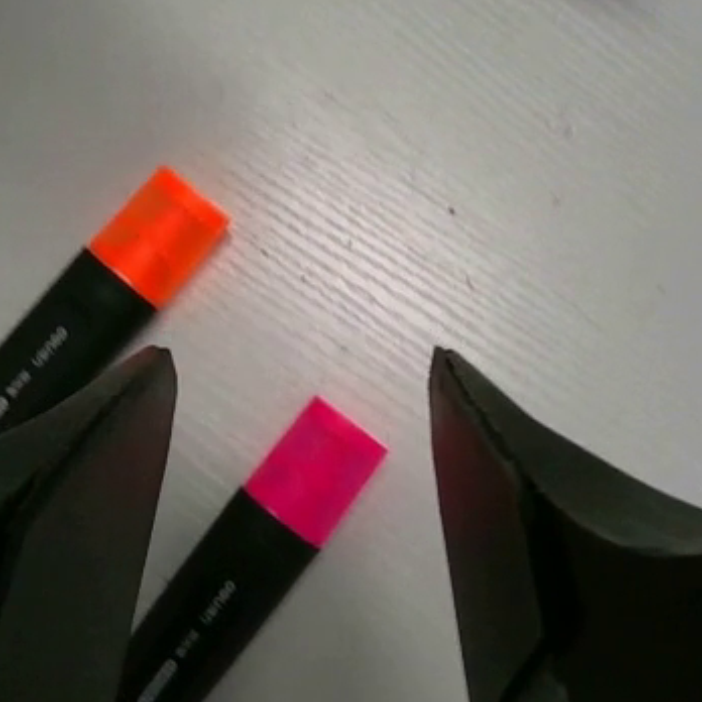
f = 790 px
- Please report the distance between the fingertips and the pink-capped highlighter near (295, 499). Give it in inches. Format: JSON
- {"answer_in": 2.8}
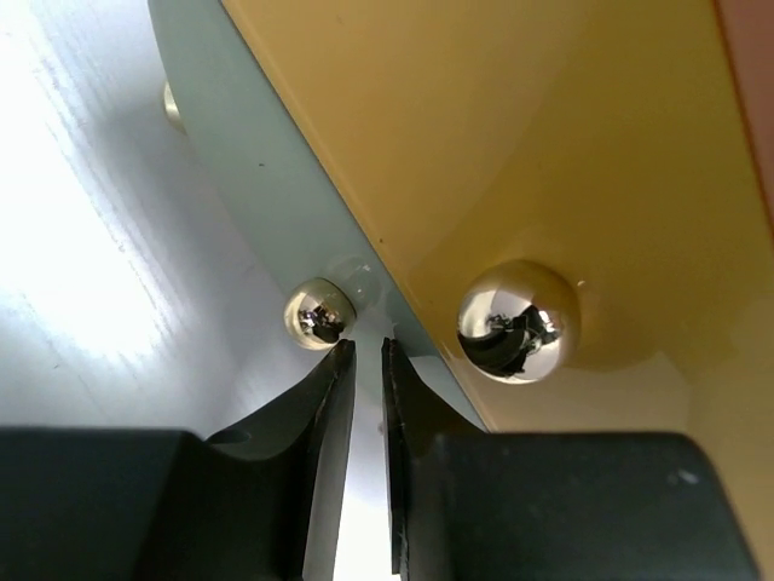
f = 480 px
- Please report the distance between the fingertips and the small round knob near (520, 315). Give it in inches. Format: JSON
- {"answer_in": 3.1}
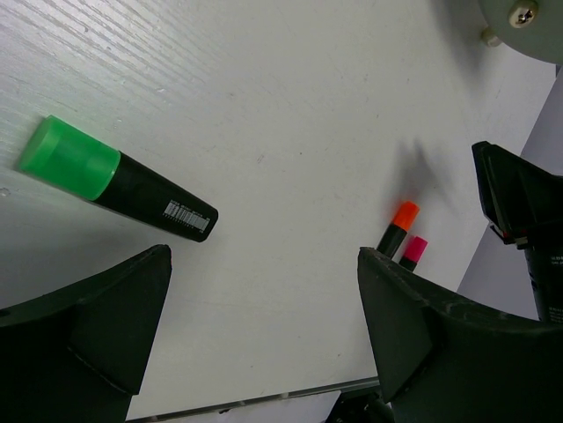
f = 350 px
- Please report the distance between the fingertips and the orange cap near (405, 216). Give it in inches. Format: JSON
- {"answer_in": 11.6}
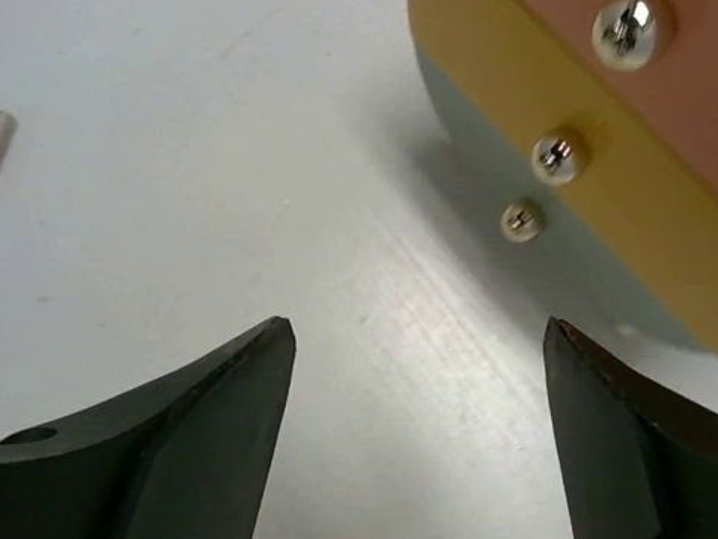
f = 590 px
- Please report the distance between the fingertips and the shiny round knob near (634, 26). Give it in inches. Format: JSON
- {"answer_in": 4.1}
